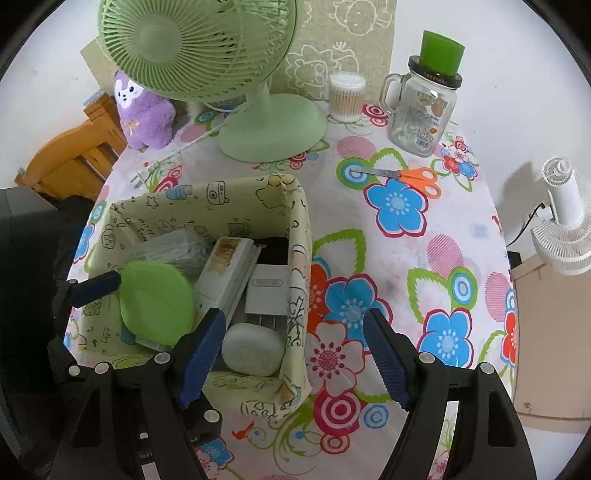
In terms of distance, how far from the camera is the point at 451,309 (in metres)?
0.199

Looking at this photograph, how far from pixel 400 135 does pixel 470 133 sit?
8.43 inches

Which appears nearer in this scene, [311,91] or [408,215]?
[408,215]

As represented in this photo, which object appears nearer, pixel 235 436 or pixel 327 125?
pixel 235 436

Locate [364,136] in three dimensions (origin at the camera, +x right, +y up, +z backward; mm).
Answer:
(108, 177, -303)

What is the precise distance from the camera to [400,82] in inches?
8.41

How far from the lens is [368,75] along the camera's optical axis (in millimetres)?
288

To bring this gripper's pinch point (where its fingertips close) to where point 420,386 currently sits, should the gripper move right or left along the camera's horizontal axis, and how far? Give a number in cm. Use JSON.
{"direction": "right", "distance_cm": 4.3}

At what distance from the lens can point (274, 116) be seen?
11.79 inches

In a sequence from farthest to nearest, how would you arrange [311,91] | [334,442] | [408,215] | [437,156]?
1. [311,91]
2. [437,156]
3. [408,215]
4. [334,442]

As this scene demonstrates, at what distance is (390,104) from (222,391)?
1.258 feet

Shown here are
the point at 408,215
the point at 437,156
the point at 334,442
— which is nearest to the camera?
the point at 334,442

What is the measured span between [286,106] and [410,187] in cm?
22.5

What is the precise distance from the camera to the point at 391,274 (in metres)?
0.222

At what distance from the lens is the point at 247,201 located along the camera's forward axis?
16.9 cm

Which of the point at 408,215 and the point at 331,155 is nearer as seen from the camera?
the point at 408,215

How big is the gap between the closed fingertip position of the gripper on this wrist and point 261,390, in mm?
59

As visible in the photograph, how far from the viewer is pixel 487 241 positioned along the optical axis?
0.728 ft

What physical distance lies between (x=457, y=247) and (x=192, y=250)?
29.4 centimetres

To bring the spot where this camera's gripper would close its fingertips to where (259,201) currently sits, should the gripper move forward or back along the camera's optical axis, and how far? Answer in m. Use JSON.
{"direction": "forward", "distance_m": 0.040}

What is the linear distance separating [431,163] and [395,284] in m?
0.204

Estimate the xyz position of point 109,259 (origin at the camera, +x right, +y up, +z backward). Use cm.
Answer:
(-18.1, -0.6, -16.9)

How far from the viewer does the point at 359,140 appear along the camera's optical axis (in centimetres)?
29.9

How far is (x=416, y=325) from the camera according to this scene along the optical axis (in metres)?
0.199

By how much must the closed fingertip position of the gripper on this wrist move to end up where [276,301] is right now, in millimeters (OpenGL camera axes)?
(-16, -5, -62)

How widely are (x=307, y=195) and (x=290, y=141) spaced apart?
0.303 feet

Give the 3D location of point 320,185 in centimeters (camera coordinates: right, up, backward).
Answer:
(3.3, 8.4, -27.2)
